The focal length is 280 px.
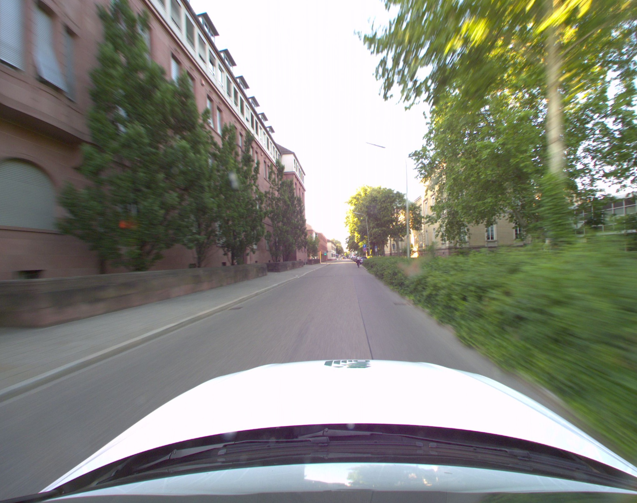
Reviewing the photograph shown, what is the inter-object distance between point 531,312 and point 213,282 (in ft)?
46.0

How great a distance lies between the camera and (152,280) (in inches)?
415

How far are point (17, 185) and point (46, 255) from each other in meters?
2.25

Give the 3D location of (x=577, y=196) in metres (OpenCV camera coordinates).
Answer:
(22.25, -4.69, 21.84)

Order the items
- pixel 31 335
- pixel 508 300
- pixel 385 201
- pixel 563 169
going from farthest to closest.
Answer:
pixel 385 201 → pixel 31 335 → pixel 563 169 → pixel 508 300

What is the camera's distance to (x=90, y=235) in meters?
11.6

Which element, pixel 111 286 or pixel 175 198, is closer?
pixel 111 286

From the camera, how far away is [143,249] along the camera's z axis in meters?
11.1

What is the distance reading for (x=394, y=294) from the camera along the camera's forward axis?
1132 centimetres

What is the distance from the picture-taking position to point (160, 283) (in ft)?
35.9

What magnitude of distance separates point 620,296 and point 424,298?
17.1 ft

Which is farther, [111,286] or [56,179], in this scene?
[56,179]

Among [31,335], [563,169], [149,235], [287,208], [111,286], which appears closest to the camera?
[563,169]

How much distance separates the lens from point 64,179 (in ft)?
35.5

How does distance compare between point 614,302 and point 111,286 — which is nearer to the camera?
point 614,302

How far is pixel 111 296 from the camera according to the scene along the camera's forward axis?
8723mm

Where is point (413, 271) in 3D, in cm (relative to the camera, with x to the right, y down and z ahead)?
(363, 74, 1016)

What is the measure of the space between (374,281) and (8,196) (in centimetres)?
1529

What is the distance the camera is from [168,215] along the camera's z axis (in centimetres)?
1182

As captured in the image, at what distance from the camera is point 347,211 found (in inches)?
2836

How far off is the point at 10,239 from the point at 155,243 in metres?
3.53

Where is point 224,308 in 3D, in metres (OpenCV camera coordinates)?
(-3.13, 1.92, 9.76)

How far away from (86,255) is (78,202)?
107 inches
